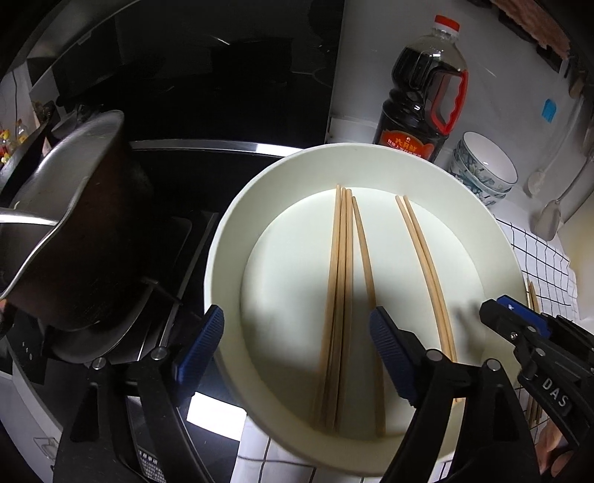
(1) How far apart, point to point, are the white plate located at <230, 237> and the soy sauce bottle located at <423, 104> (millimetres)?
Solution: About 264mm
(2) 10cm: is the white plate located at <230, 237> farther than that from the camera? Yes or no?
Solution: Yes
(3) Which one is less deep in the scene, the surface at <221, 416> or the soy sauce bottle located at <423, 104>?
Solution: The surface at <221, 416>
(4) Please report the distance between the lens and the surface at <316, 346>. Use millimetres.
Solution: About 169mm
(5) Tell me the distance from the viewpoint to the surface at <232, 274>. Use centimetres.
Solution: About 17.5cm
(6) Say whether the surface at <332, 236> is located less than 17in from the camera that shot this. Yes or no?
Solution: Yes
